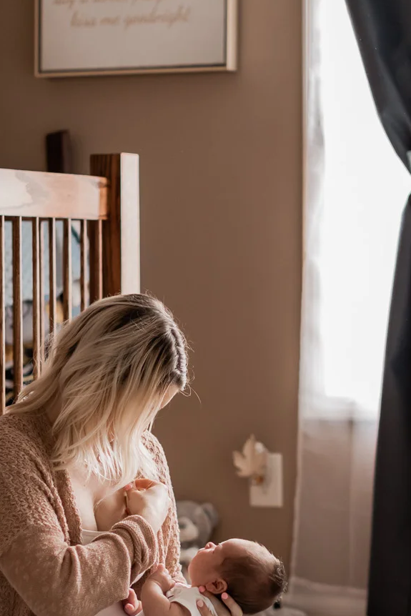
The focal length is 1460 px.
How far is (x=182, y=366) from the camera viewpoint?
2091 millimetres

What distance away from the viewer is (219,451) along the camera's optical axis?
11.8 ft

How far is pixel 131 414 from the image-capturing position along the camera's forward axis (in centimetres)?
205

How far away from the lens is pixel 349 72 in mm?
3456

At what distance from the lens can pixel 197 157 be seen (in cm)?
361

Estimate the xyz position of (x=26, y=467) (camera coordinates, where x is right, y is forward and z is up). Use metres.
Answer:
(-0.25, 2.01, -0.22)

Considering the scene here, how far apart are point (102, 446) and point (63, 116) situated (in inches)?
70.7

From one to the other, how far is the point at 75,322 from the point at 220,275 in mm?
1506

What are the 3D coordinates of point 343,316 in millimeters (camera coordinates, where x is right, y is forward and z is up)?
(328, 3463, -21)

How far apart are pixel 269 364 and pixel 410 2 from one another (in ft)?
2.99

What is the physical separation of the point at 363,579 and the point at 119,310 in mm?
1553

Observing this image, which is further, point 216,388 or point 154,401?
point 216,388

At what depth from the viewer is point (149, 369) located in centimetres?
204

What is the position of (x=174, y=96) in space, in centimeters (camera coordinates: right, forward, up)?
(-8, 363, 52)

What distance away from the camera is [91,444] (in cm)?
207

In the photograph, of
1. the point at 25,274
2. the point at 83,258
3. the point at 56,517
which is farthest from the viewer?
the point at 25,274

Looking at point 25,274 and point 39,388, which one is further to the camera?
point 25,274

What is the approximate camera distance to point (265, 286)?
3.54 m

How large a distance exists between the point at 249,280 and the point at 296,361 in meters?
0.23

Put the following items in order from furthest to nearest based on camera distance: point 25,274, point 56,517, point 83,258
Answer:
point 25,274, point 83,258, point 56,517

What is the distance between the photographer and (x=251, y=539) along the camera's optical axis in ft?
11.7

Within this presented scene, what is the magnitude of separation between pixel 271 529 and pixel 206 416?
1.05 feet
